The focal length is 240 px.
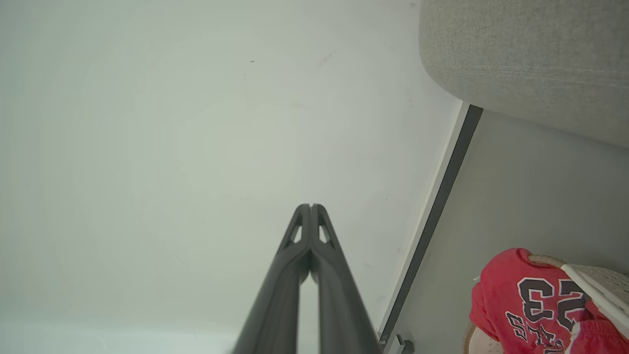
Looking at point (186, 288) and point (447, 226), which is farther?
point (186, 288)

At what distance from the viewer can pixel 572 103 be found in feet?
0.539

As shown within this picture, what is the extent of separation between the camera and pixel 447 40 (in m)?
0.259

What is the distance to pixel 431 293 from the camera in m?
0.811

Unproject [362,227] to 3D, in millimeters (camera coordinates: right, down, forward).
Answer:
(158, 105, 785)

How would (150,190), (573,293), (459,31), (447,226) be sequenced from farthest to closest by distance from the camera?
(447,226) > (150,190) > (573,293) > (459,31)

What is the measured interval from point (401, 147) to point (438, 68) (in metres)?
0.370

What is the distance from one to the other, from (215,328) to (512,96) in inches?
45.27

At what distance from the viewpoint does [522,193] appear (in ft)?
1.664

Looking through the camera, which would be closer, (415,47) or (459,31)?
(459,31)

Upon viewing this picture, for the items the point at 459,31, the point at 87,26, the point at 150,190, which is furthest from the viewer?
the point at 150,190

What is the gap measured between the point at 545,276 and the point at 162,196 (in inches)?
33.04

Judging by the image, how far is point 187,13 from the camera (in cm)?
47.9

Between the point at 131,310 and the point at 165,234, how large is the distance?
1.393ft

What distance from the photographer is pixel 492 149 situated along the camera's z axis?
595 millimetres

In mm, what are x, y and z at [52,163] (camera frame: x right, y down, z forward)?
(-687, -84, 596)

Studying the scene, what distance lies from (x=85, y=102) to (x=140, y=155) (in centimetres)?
16.2

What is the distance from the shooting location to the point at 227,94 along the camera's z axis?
563mm

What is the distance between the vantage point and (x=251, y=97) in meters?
0.571

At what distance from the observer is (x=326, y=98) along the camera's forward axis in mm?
584

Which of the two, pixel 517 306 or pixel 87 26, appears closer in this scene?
pixel 517 306

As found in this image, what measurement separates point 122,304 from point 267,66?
98.5cm

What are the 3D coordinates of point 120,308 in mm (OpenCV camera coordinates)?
(-735, 428, 876)
